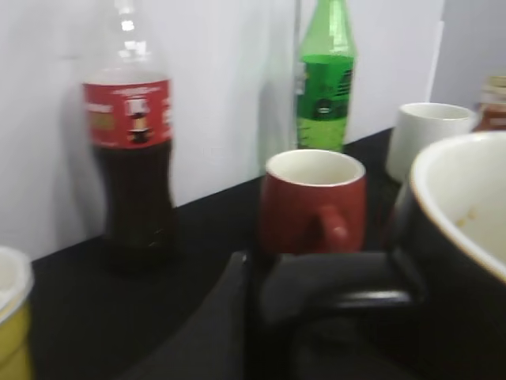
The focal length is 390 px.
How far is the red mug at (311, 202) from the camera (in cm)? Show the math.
Actual span: about 8.3 cm
Edges: (261, 202), (365, 202)
Span in pixels = 365 - 261 = 104 px
Distance = focal length * actual span / span in pixels = 390 * 8.3 / 104 = 31.1 cm
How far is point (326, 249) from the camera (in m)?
0.276
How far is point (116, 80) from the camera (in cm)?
25.9
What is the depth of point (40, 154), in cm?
31.6
